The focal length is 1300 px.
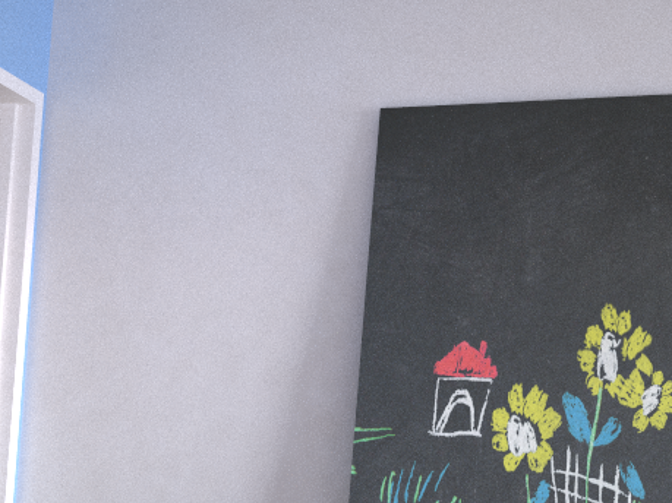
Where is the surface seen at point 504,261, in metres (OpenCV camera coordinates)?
(0.52, 0.03, 4.16)

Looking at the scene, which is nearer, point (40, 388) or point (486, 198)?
point (486, 198)

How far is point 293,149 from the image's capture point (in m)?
4.52

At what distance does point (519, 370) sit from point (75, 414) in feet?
5.21

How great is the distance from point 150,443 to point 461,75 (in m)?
1.63

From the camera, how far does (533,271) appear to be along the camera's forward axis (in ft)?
13.5

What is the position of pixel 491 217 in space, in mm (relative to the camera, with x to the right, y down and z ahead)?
(484, -104, 4213)

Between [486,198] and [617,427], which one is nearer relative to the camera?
[617,427]

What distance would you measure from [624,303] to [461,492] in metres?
0.75

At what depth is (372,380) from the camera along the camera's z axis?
13.7 ft

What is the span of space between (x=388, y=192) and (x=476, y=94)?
0.43 meters

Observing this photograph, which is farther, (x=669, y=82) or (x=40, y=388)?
(x=40, y=388)

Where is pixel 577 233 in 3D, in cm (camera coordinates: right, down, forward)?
(73, -5, 413)

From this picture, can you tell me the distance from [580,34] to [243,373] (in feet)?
5.07

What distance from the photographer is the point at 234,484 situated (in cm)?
435

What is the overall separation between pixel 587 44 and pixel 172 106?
143 centimetres

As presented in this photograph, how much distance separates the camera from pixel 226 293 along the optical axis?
4.49 metres

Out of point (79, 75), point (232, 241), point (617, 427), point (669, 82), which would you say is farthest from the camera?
point (79, 75)

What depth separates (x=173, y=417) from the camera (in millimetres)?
4455

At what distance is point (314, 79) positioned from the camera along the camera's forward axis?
14.9ft

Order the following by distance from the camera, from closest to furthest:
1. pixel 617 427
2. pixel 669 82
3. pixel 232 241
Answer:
pixel 617 427 → pixel 669 82 → pixel 232 241

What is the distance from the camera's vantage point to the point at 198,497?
4379 mm

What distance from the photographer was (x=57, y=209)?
15.5 feet
